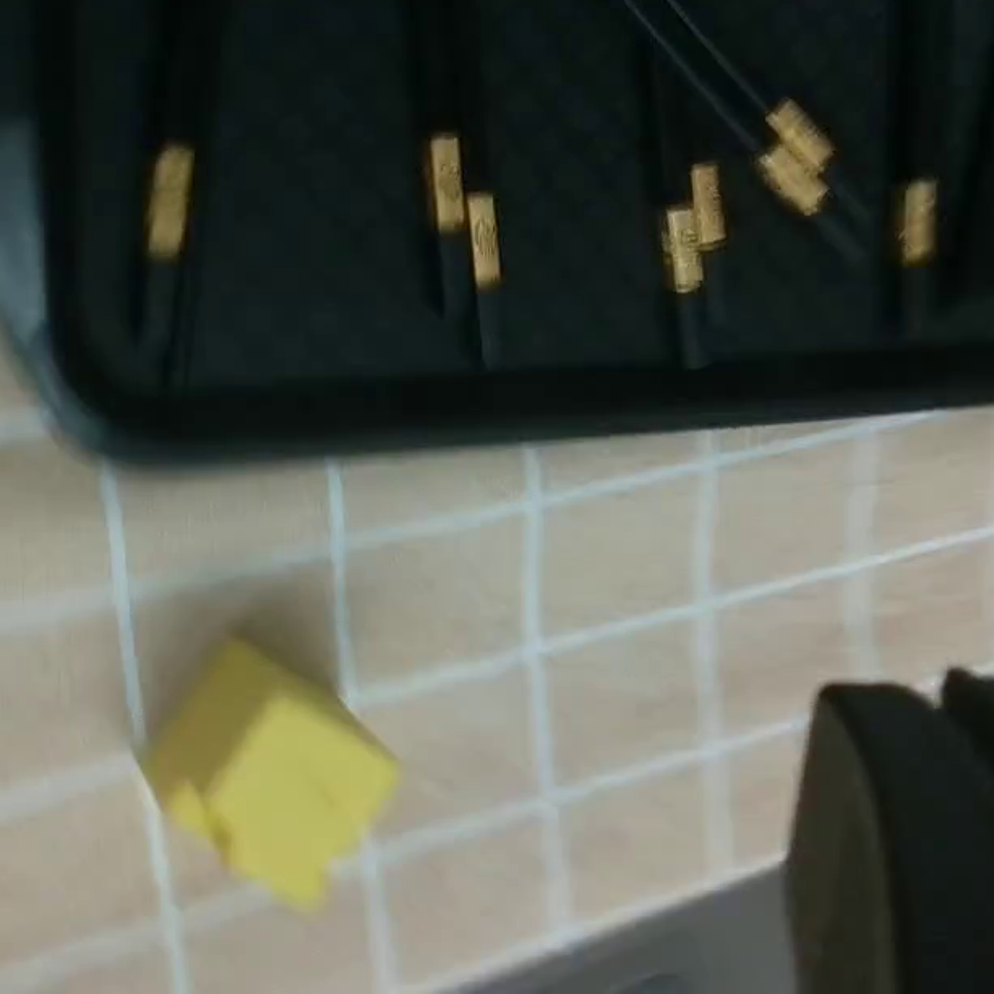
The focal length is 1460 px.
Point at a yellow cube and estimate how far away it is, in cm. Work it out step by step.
Pixel: (269, 775)
Edge pixels: (177, 705), (362, 837)
Apparent span = √((362 − 177)² + (837 − 705)²) = 227 px
Physical span ≈ 4.8 cm
Depth = focal length × physical span ÷ apparent span = 1460 × 4.8 ÷ 227 = 30.9 cm
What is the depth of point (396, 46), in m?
0.299
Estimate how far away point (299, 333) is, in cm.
30.3
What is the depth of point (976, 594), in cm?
41.0
